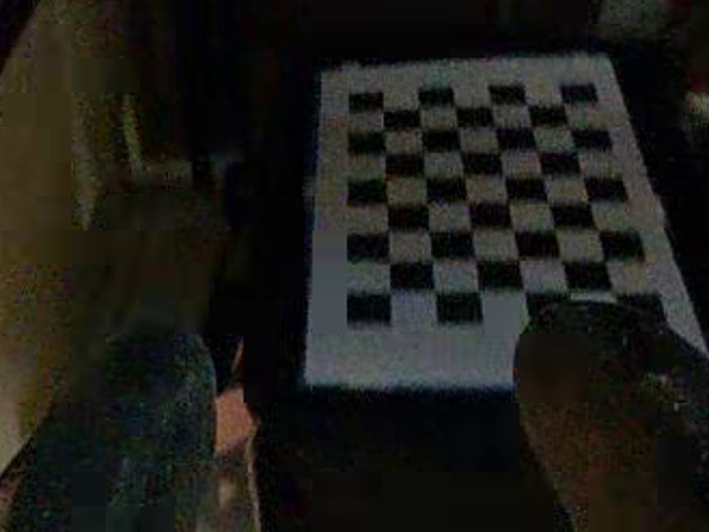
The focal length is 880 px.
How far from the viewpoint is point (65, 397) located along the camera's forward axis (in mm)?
79

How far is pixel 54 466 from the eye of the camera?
6.9 cm

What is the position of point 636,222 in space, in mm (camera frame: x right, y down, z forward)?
(220, -34, 695)

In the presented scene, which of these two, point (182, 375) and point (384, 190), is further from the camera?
point (384, 190)

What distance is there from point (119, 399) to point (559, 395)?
46 millimetres

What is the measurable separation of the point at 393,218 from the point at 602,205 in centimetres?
16.8

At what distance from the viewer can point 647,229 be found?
2.262 ft

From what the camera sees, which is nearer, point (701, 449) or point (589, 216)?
point (701, 449)

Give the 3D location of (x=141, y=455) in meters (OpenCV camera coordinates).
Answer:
(-0.018, 0.016, 0.071)

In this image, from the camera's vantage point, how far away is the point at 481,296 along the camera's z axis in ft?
2.113

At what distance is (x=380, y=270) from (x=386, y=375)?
0.327 feet

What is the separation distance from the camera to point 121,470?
6.9 centimetres

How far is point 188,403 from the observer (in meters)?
0.090

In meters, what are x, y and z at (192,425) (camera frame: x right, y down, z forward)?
(-0.017, 0.017, 0.092)

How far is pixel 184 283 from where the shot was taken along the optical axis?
0.960m

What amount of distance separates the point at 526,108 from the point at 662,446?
749mm

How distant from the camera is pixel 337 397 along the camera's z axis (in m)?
0.589

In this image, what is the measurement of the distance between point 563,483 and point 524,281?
0.566 m

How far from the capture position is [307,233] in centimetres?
69.4

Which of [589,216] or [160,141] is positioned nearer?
[589,216]

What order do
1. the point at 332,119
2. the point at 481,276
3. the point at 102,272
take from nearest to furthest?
the point at 481,276
the point at 332,119
the point at 102,272

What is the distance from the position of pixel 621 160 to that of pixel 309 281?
0.290 metres

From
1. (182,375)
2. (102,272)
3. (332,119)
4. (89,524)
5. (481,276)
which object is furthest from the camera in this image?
(102,272)
